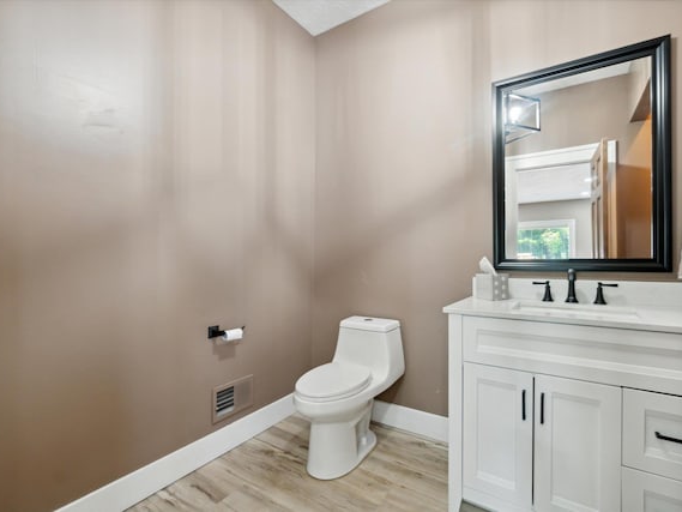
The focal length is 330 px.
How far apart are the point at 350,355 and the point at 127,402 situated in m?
1.16

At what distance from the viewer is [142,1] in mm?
1525

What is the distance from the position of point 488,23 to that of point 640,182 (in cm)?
116

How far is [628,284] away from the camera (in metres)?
1.46

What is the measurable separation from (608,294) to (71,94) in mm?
2463

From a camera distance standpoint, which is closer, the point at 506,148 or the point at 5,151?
the point at 5,151

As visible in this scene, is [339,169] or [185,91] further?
[339,169]

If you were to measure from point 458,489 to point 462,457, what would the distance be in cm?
14

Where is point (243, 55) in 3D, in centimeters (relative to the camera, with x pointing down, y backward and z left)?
(-121, -200, 59)

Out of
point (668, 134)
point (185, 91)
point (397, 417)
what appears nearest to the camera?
point (668, 134)

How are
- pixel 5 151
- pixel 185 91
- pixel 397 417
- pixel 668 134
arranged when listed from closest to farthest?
pixel 5 151 → pixel 668 134 → pixel 185 91 → pixel 397 417

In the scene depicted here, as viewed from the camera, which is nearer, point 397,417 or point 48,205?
point 48,205

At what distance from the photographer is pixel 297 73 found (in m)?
2.37

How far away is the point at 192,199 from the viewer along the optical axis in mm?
1732

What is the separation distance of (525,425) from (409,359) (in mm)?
856

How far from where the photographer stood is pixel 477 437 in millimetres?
1353

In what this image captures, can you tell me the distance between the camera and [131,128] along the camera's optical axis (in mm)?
1490

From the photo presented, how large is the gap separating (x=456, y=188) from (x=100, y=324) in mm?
1884

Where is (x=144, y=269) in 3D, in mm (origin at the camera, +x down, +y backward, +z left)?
(62, -1533, 908)

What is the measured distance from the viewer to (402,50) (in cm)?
209

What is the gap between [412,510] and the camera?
142 cm

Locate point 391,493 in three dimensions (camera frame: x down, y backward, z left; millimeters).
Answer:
(1110, -1519, -237)

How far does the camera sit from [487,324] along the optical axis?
134 cm
